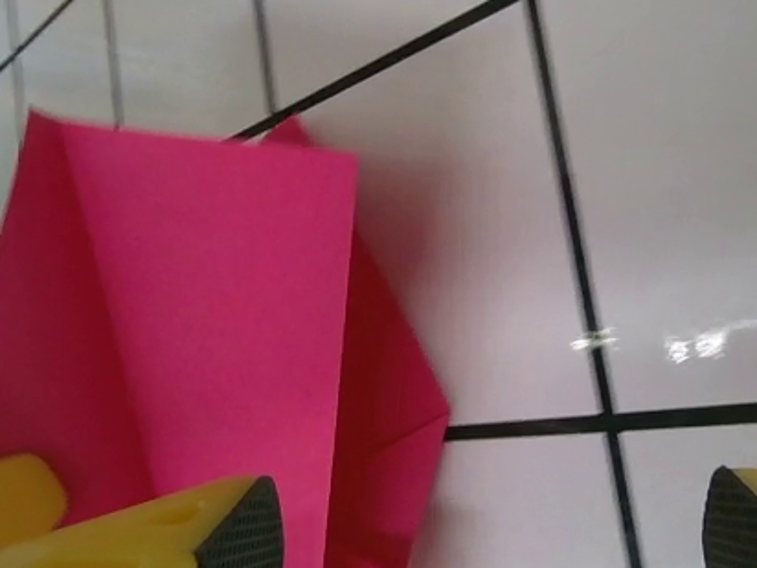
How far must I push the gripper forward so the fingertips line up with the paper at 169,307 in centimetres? 7.1 cm along the approach axis.
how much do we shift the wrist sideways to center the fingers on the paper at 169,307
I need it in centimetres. Maybe 7.1 cm left.
